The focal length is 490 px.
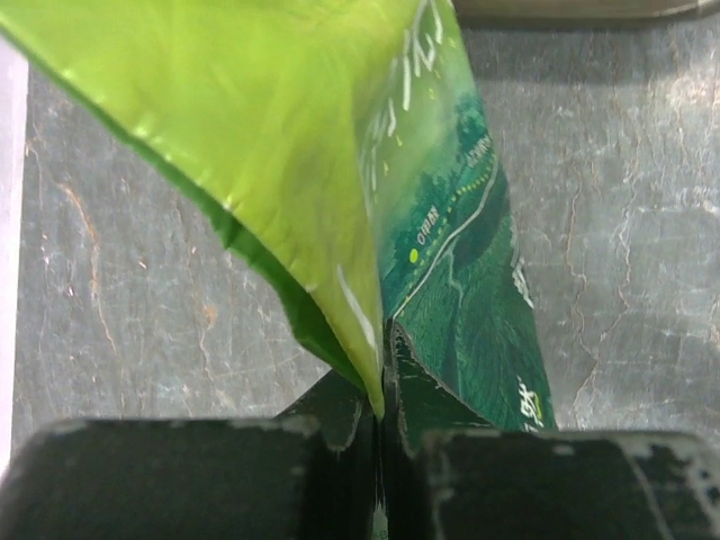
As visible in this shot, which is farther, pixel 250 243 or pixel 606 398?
pixel 606 398

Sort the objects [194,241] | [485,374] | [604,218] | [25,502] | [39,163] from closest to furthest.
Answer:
[25,502] → [485,374] → [604,218] → [194,241] → [39,163]

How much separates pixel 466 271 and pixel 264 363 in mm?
273

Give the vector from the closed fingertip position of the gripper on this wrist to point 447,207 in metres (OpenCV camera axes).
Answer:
(0.025, -0.042, 0.027)

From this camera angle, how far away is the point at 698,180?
0.27 meters

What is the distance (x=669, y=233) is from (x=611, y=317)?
0.204ft

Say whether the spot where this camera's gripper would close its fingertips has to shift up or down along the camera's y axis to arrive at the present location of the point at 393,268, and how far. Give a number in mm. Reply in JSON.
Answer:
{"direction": "up", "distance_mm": 20}

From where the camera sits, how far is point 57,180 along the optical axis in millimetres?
508

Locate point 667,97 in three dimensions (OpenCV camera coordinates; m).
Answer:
(0.183, -0.103, 0.276)

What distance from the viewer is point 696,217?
275 mm

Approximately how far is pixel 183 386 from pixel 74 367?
150 millimetres

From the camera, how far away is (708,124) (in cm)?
26.9

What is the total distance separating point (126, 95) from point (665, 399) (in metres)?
0.33

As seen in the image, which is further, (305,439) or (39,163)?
(39,163)

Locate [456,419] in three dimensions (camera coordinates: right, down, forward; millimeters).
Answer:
(16, 24, 78)

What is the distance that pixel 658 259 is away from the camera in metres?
0.29

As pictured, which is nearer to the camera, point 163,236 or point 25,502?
point 25,502

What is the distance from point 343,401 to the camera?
8.7 centimetres

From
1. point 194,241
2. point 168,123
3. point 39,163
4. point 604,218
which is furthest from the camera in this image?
point 39,163

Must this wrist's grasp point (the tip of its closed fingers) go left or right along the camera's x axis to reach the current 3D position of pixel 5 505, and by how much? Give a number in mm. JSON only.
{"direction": "left", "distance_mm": 29}

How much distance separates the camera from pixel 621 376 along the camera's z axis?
0.989 feet

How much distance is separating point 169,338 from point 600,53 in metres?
0.42

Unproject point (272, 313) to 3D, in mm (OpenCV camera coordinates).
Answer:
(-72, 36, 412)

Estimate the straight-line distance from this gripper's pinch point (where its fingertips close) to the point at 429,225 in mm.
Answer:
42

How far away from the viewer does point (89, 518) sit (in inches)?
1.20

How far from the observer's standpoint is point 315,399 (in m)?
0.09

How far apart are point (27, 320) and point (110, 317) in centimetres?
13.1
